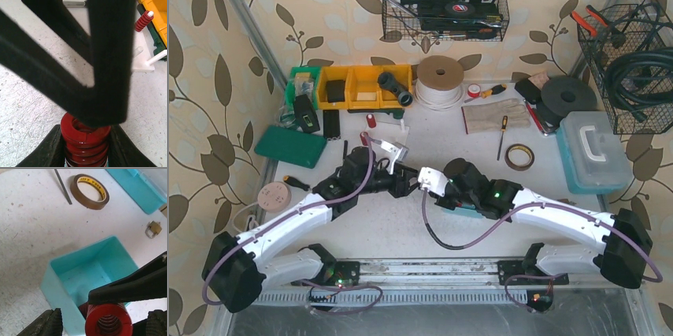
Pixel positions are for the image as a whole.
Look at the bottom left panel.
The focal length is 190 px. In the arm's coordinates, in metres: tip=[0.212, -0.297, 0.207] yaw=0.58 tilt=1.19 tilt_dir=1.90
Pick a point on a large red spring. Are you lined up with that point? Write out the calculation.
Large red spring: at (108, 325)
Spot straight below the gripper: (94, 328)
Error right in the picture ≈ 0.010 m
Error up in the picture ≈ 0.003 m
Picture right, in the arm's axes = (cos(yaw), sin(yaw)) = (cos(0.58), sin(0.58)) = (0.836, 0.548)
Picture up, in the arm's axes = (-sin(yaw), cos(yaw)) = (-0.548, 0.836)
Move = error right × picture right + error up × picture up = 0.010 × (0.836, 0.548) + 0.003 × (-0.548, 0.836) = (0.007, 0.008) m
Target = tip + move = (0.212, -0.297) + (0.007, 0.008) = (0.219, -0.289) m
Distance to move = √(0.007² + 0.008²) = 0.011 m
Lined up (within 0.02 m)? 0.011 < 0.02, so yes
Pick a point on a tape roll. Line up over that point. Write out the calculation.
Tape roll: at (88, 191)
Spot straight below the gripper: (94, 328)
Error right in the picture ≈ 0.053 m, ignoring height (the point only appears left of the landing spot because of the viewpoint)
Error up in the picture ≈ 0.384 m
Picture right, in the arm's axes = (cos(yaw), sin(yaw)) = (cos(0.58), sin(0.58)) = (0.836, 0.548)
Picture up, in the arm's axes = (-sin(yaw), cos(yaw)) = (-0.548, 0.836)
Move = error right × picture right + error up × picture up = 0.053 × (0.836, 0.548) + 0.384 × (-0.548, 0.836) = (-0.166, 0.350) m
Target = tip + move = (0.212, -0.297) + (-0.166, 0.350) = (0.046, 0.053) m
Distance to move = √((-0.166)² + 0.350²) = 0.387 m
Lined up before the move (within 0.02 m)? 0.387 ≥ 0.02, so no
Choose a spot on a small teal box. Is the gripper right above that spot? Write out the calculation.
Small teal box: at (87, 275)
Spot straight below the gripper: (94, 328)
Error right in the picture ≈ 0.075 m, ignoring height (the point only appears left of the landing spot because of the viewpoint)
Error up in the picture ≈ 0.152 m
Picture right, in the arm's axes = (cos(yaw), sin(yaw)) = (cos(0.58), sin(0.58)) = (0.836, 0.548)
Picture up, in the arm's axes = (-sin(yaw), cos(yaw)) = (-0.548, 0.836)
Move = error right × picture right + error up × picture up = 0.075 × (0.836, 0.548) + 0.152 × (-0.548, 0.836) = (-0.021, 0.168) m
Target = tip + move = (0.212, -0.297) + (-0.021, 0.168) = (0.191, -0.129) m
Distance to move = √((-0.021)² + 0.168²) = 0.169 m
Lined up (within 0.02 m)? 0.169 ≥ 0.02, so no
